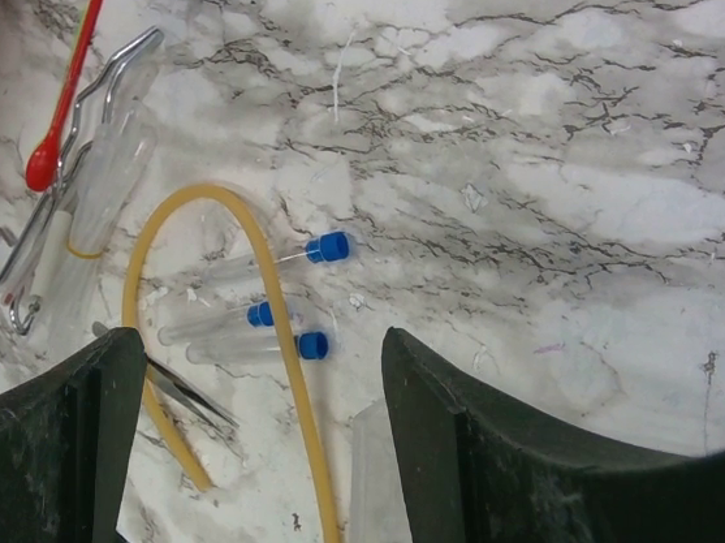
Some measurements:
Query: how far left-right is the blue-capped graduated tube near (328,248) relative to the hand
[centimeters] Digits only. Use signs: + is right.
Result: 2.7
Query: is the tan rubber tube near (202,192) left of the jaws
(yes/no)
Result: yes
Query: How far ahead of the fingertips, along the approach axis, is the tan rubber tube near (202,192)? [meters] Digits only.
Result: 0.141
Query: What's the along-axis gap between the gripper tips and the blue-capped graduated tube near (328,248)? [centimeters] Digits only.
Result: 8.9
